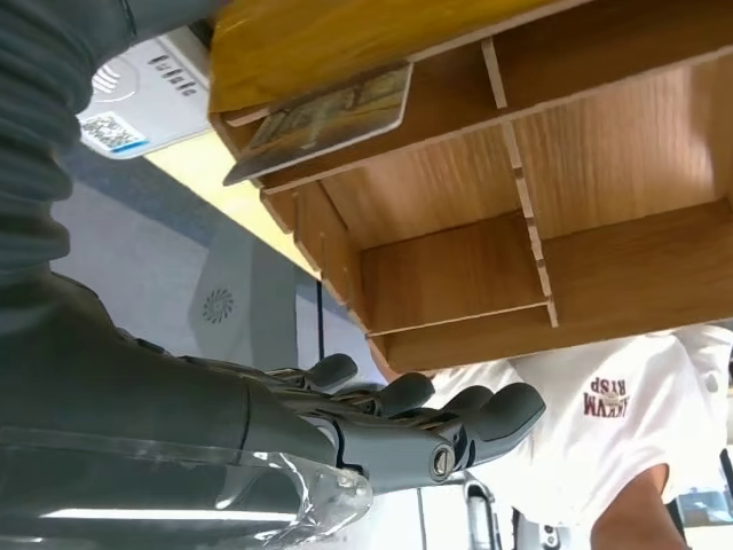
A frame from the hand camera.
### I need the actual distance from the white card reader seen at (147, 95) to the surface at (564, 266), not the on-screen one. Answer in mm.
About 231 mm apart.

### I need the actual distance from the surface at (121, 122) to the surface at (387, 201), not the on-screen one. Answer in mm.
About 139 mm apart.

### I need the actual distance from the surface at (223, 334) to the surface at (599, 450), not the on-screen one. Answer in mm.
About 882 mm apart.

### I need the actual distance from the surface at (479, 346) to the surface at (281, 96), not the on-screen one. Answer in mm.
About 174 mm apart.

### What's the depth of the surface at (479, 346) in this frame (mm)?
Maybe 282 mm.

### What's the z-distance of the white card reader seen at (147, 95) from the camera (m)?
Maybe 0.234 m.

